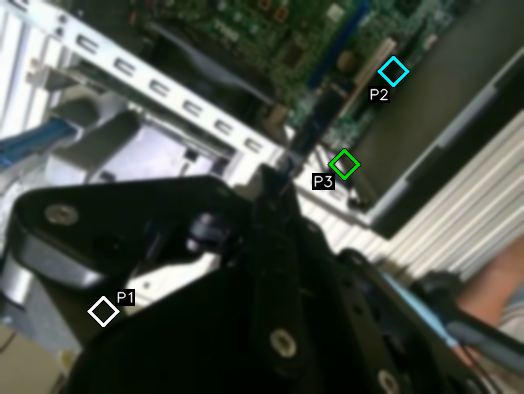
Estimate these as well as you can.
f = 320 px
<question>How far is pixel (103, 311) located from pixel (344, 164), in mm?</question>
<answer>328</answer>
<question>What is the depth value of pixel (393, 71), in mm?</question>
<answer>337</answer>
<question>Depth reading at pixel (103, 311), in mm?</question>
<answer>66</answer>
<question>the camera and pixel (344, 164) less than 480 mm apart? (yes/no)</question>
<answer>yes</answer>
